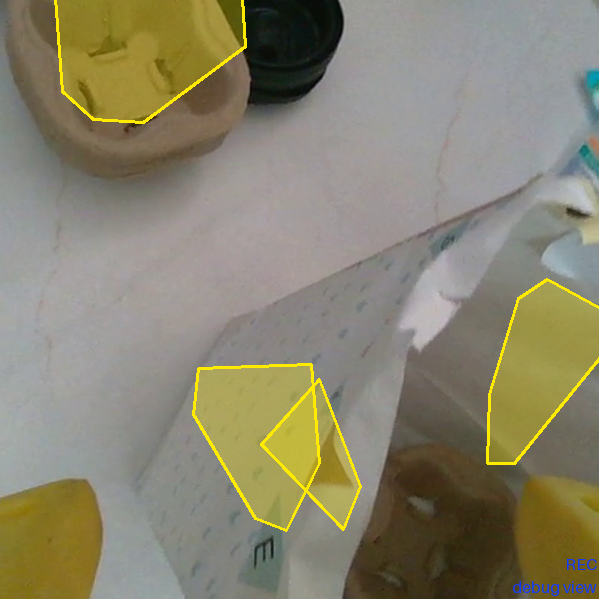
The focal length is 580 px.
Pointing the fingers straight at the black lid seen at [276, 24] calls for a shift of 1.8 centimetres left and 6.6 centimetres up.
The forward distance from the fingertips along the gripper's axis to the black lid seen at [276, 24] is 33.8 centimetres.
